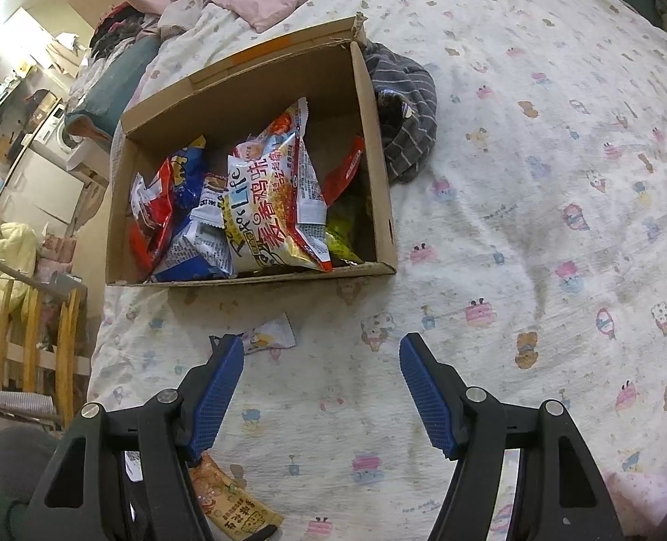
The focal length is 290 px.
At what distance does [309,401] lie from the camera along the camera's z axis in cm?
22.1

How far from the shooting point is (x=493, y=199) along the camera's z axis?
22.6 cm

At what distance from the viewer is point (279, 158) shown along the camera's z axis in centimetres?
16.5

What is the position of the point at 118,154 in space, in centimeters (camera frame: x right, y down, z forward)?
(-43.4, -23.5, 43.0)

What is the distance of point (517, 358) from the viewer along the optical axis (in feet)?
0.57

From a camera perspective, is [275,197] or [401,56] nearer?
[275,197]

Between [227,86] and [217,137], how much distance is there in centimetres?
9.2

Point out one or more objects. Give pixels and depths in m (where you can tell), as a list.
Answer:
- grey striped garment [403, 108]: 0.225 m
- wooden rail [29, 328]
- bar [270, 335]: 0.250 m
- pink blanket [258, 5]
- box [370, 108]

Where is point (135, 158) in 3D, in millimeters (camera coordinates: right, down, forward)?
(-238, -135, 269)

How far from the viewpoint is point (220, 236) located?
0.25 meters

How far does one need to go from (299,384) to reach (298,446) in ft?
0.18

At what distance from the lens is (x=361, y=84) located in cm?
17.2

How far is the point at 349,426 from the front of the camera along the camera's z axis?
20.2 cm

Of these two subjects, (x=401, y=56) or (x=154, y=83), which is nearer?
(x=401, y=56)

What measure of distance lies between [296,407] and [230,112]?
29.3 cm

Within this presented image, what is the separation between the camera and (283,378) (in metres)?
0.24

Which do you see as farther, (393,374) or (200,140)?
(200,140)

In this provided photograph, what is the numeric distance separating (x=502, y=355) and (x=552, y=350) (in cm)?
4.3
